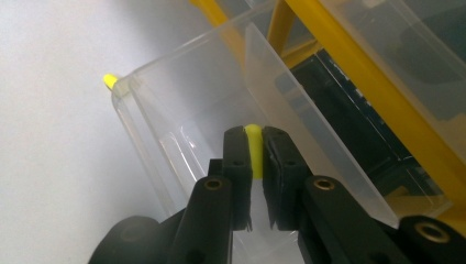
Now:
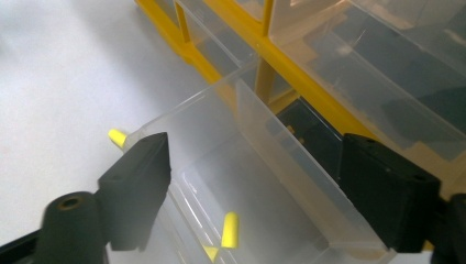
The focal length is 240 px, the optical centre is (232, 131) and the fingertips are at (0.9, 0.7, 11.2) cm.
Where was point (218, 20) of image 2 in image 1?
out of view
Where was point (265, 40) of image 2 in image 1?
out of view
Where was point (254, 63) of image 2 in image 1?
[270, 3]
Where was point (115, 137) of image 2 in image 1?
[110, 82]
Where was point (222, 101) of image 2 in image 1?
[228, 49]
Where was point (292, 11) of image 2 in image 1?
out of view
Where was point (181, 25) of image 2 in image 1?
out of view
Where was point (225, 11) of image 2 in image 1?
out of view
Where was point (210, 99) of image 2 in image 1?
[214, 45]
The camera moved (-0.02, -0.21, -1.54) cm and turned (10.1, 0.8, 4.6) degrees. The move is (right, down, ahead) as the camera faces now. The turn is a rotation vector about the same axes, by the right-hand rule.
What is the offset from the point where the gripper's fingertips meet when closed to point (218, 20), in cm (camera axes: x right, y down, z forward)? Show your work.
Same point in image 1: out of view, so can't triangulate
Estimated depth ≈ 16.1 cm
Right of the camera = (x - centre x) × depth / focal length = (218 - 232) × 16.1 / 240 = -0.9 cm
Down from the camera = (y - centre y) × depth / focal length = (20 - 131) × 16.1 / 240 = -7.4 cm
Offset = (right, down, depth) - fingertips = (-0.9, -7.4, 16.1) - (0.9, 0.7, 11.2) = (-1.8, -8.1, 4.9) cm
Between the fingers? no
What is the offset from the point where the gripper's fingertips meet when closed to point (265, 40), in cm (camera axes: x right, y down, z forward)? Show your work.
Same point in image 1: out of view, so can't triangulate
Estimated depth ≈ 13.3 cm
Right of the camera = (x - centre x) × depth / focal length = (265 - 232) × 13.3 / 240 = 1.8 cm
Down from the camera = (y - centre y) × depth / focal length = (40 - 131) × 13.3 / 240 = -5.0 cm
Offset = (right, down, depth) - fingertips = (1.8, -5.0, 13.3) - (0.9, 0.7, 11.2) = (0.9, -5.7, 2.1) cm
Between the fingers? no
